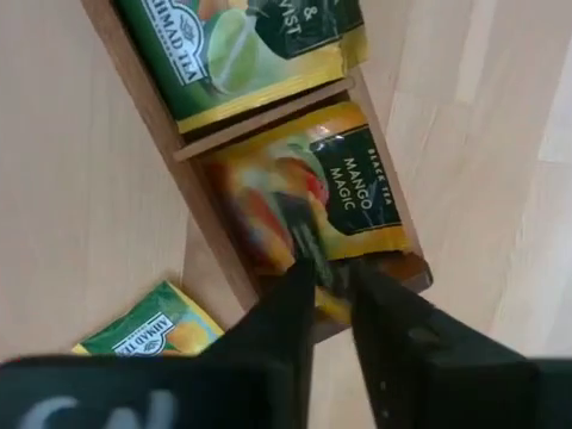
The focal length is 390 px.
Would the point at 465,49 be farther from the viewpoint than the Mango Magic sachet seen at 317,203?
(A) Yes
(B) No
(A) Yes
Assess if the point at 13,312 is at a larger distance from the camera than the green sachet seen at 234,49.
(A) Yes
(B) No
(A) Yes
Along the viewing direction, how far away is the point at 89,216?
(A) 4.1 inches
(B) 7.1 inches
(B) 7.1 inches
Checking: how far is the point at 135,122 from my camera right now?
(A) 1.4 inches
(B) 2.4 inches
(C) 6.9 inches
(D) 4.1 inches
(C) 6.9 inches
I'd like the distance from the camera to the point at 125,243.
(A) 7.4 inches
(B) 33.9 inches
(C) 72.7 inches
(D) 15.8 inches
(A) 7.4 inches
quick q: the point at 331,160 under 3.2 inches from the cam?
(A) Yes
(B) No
(B) No
